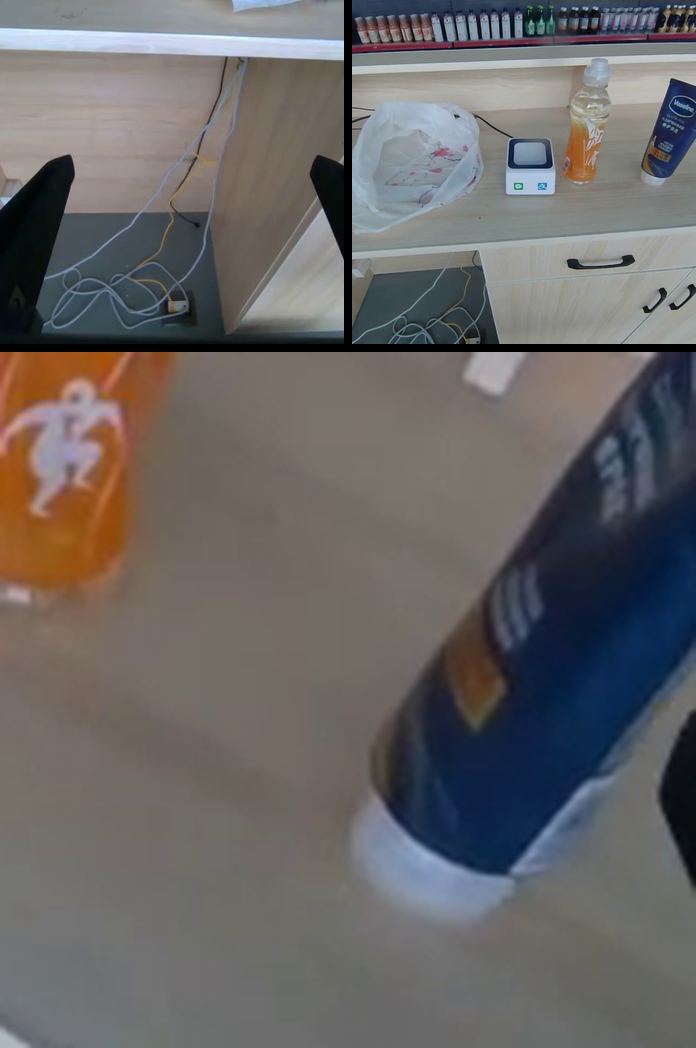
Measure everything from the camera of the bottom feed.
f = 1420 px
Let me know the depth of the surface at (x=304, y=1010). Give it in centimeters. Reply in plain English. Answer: 36.3 cm or so.
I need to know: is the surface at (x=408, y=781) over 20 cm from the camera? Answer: Yes
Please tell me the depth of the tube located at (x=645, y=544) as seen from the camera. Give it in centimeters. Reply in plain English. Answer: Somewhere near 31.6 cm.
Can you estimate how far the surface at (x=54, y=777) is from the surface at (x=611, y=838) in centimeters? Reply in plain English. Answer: roughly 17.4 cm
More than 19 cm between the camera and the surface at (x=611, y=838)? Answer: Yes
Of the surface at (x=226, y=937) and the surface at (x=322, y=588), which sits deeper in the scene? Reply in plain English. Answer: I think the surface at (x=322, y=588).
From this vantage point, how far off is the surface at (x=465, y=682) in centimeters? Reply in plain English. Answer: Looks like 36.0 cm.
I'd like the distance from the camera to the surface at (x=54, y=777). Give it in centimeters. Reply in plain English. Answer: The depth is 38.6 cm.
